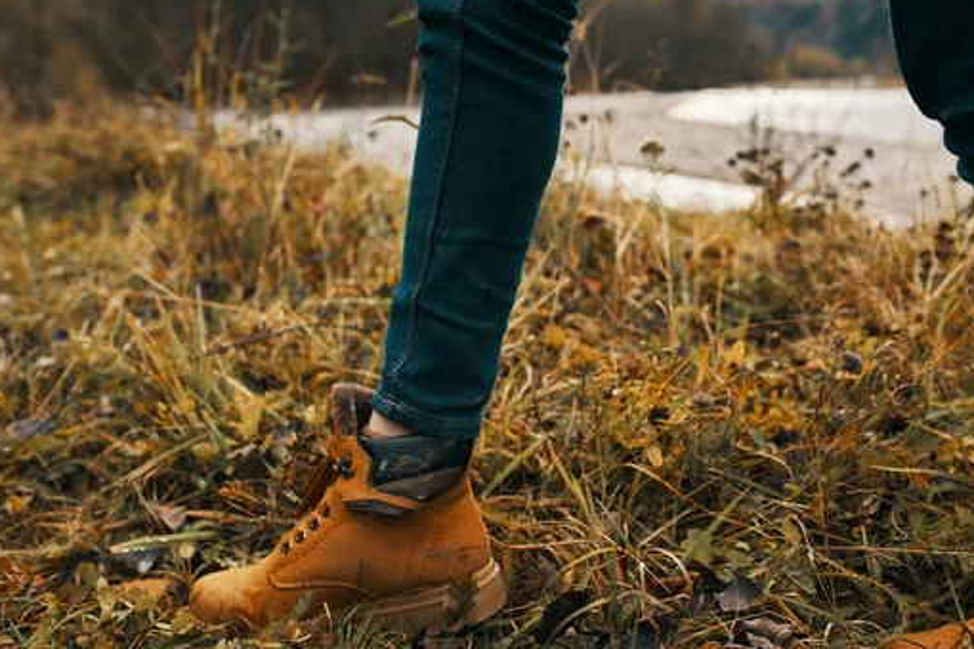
From where the picture was taken, the boot sole @ <442, 606> is about 118 cm away.
From where the picture was taken, the point at <157, 422> is about 152 cm away.
As the crow flies, the leather hiking boot @ <373, 541> to the boot sole @ <442, 606> is 9 cm.
Measured from the camera, the leather hiking boot @ <373, 541> is 116 cm away.
The camera is separated from the jeans cuff @ <423, 420> by 112 cm.
From the viewpoint of this photo, the point at <550, 29> is 108 cm away.
